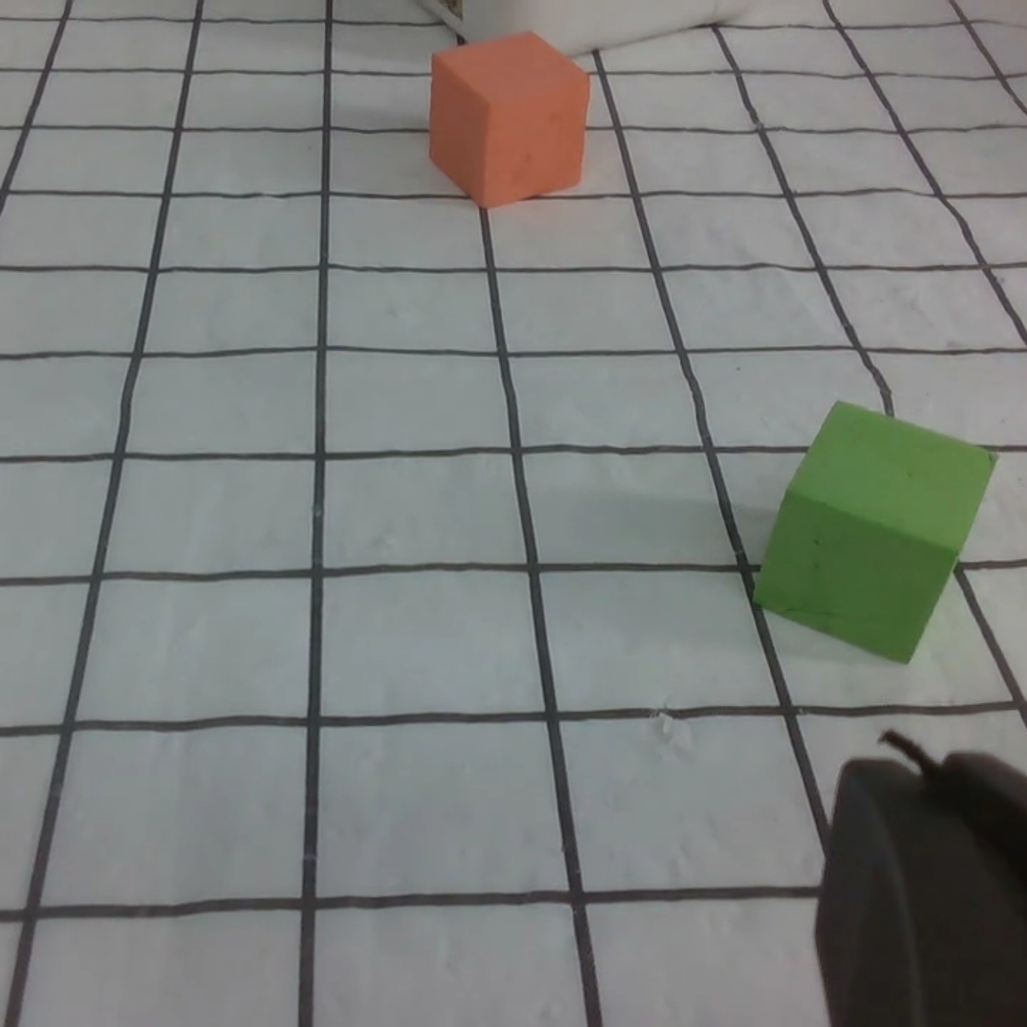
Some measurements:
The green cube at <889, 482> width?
Approximately 1.4 inches

